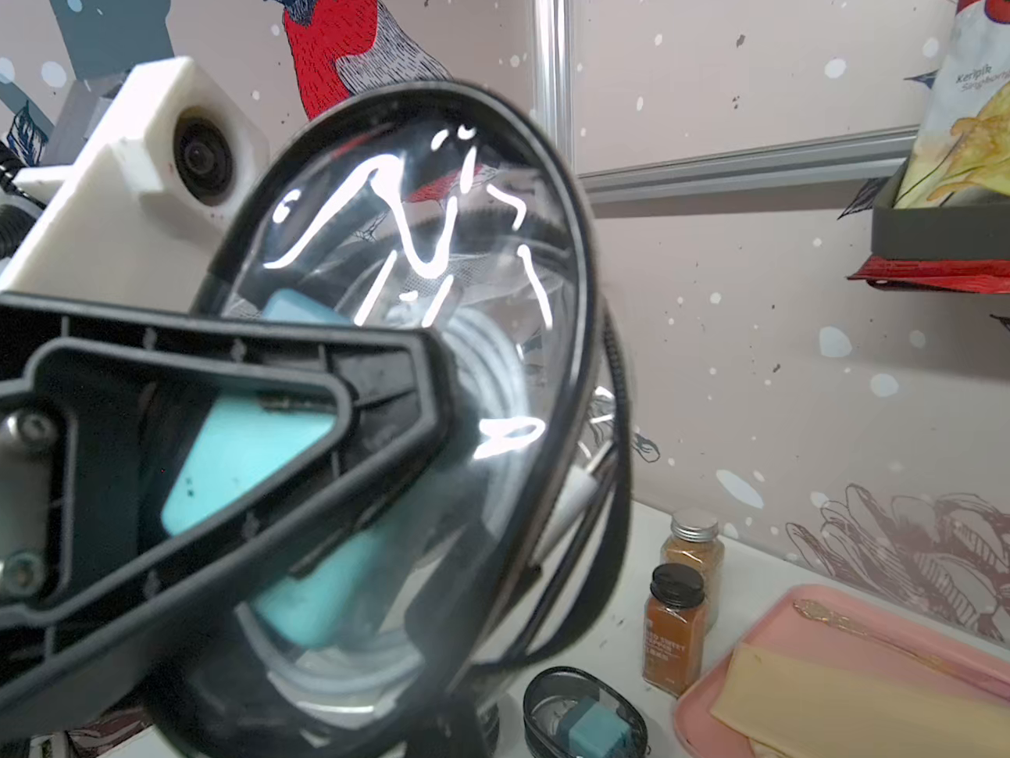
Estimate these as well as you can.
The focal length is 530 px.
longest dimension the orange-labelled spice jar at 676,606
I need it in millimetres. Somewhere around 111 millimetres.
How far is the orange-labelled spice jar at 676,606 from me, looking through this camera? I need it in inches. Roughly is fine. 18 inches from the camera.
